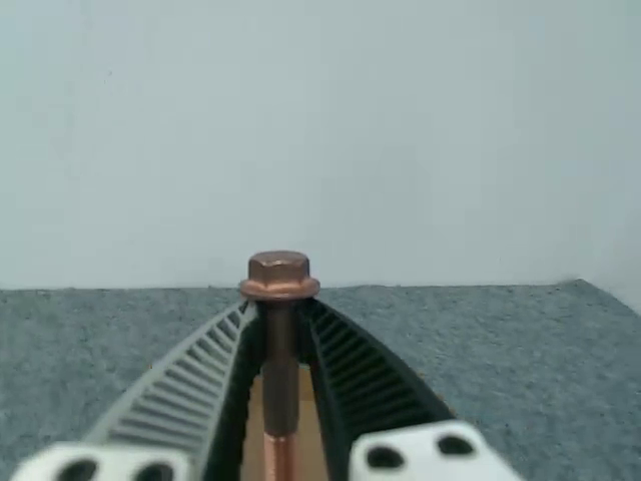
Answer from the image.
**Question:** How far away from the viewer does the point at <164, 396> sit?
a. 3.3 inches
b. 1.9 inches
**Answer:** a. 3.3 inches

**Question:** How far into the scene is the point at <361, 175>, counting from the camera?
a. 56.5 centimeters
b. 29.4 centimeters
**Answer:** a. 56.5 centimeters

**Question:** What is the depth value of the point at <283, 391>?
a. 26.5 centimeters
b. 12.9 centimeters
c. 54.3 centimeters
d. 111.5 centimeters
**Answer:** b. 12.9 centimeters

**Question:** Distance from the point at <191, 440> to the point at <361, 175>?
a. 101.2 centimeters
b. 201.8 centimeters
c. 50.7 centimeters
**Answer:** c. 50.7 centimeters

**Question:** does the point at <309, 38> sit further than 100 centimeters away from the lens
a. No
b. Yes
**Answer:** a. No

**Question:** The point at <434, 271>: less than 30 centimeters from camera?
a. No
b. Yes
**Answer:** a. No

